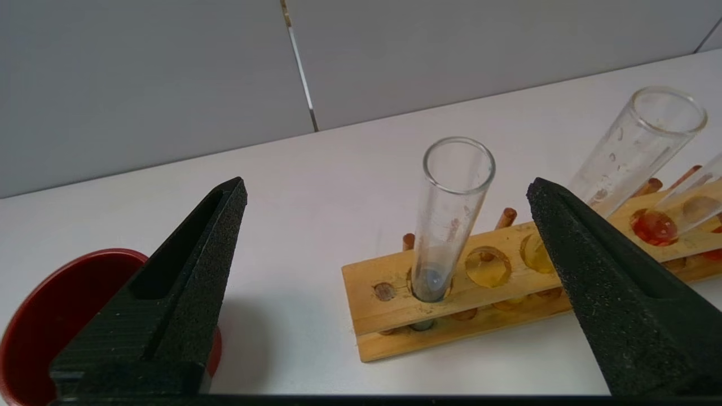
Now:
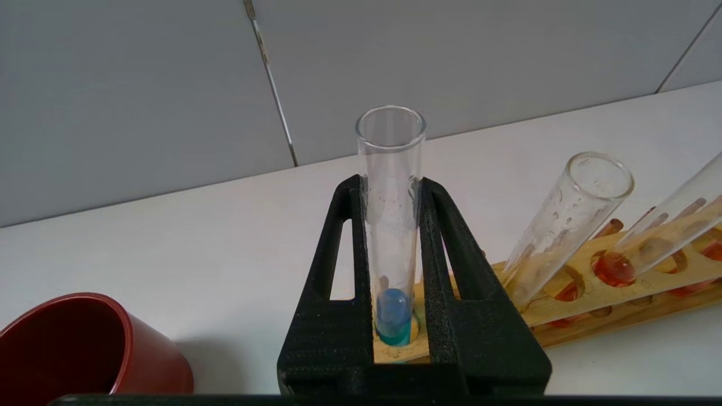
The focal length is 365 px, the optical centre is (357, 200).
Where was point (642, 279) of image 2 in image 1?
[684, 239]
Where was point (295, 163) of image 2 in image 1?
[315, 128]
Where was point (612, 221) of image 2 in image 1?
[651, 180]
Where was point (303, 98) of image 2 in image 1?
[325, 59]
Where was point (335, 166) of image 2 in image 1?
[360, 129]
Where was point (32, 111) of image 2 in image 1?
[55, 73]
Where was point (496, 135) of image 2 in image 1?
[522, 99]
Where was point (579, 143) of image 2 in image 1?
[610, 107]
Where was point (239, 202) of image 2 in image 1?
[260, 168]
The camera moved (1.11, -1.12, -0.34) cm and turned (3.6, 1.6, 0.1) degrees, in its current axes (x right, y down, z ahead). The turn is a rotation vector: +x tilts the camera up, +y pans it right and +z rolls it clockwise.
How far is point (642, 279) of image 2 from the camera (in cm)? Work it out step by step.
In image 1: (684, 239)
Lens distortion: small
With the camera's turn undone = (684, 239) rotated by (-3.6, -1.6, -0.1) degrees = (669, 261)
Parallax in x = 669 - 642 = 27 px
Pixels from centre = 669 - 357 = 312 px
Depth = (focal length * move right - pixels from centre * move ahead) / parallax = (365 * 1.11 - 312 * (-0.34)) / 27 = (405.15 - (-106.08)) / 27 = 511.23 / 27 = 18.9 cm
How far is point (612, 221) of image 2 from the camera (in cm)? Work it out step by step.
In image 1: (651, 180)
Lens distortion: small
With the camera's turn undone = (651, 180) rotated by (-3.6, -1.6, -0.1) degrees = (634, 203)
Parallax in x = 634 - 612 = 22 px
Pixels from centre = 634 - 357 = 277 px
Depth = (focal length * move right - pixels from centre * move ahead) / parallax = (365 * 1.11 - 277 * (-0.34)) / 22 = (405.15 - (-94.18)) / 22 = 499.33 / 22 = 22.7 cm
